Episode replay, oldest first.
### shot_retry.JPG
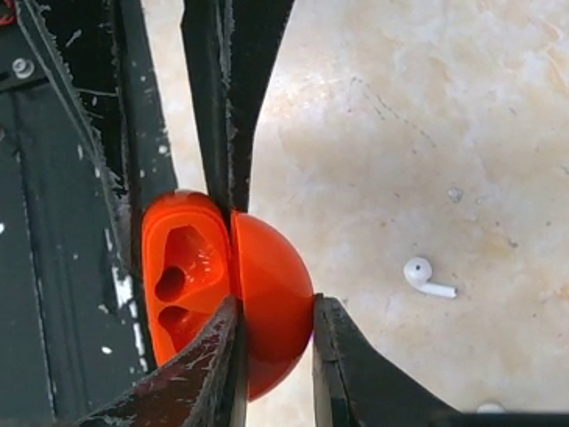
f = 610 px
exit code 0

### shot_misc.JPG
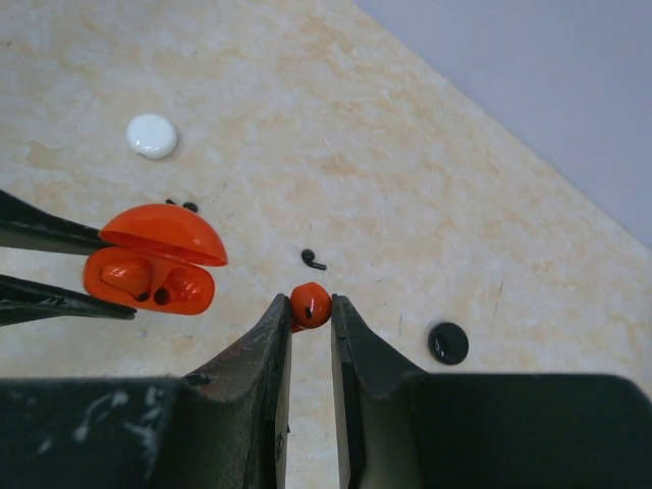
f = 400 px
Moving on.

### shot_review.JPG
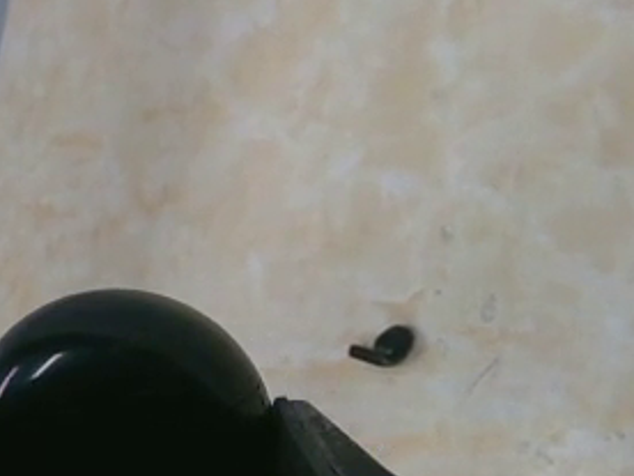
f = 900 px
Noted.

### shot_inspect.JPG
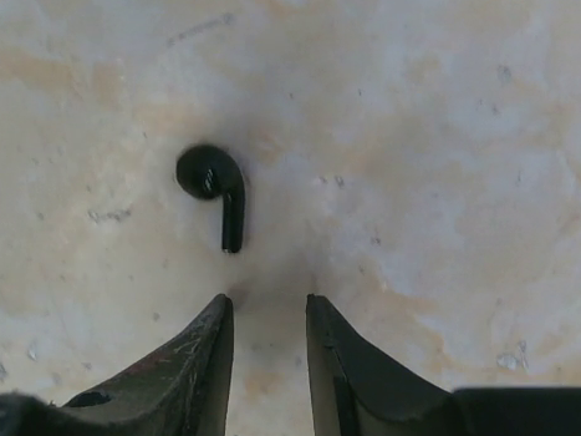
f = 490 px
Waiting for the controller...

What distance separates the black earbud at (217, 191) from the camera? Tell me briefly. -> Around 13.6 centimetres.
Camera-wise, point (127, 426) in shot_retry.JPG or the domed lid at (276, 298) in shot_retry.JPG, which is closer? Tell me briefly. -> That's point (127, 426) in shot_retry.JPG.
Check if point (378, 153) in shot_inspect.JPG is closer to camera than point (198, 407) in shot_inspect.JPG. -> Nope.
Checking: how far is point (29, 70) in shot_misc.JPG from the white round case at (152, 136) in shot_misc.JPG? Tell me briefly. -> approx 14.5 centimetres
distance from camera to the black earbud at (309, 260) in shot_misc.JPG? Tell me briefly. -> 44.1 centimetres or so.
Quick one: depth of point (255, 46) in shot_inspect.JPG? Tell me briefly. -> Approximately 13.0 centimetres.
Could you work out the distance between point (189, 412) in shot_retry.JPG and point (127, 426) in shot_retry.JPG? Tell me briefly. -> Close to 0.9 centimetres.
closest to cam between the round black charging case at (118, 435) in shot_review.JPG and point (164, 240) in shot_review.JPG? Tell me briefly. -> The round black charging case at (118, 435) in shot_review.JPG, it seems.
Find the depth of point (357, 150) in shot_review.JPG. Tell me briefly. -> That's 42.7 centimetres.
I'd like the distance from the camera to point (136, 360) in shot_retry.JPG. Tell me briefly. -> Roughly 37.4 centimetres.
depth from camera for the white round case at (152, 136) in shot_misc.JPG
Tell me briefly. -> Its depth is about 41.4 centimetres.
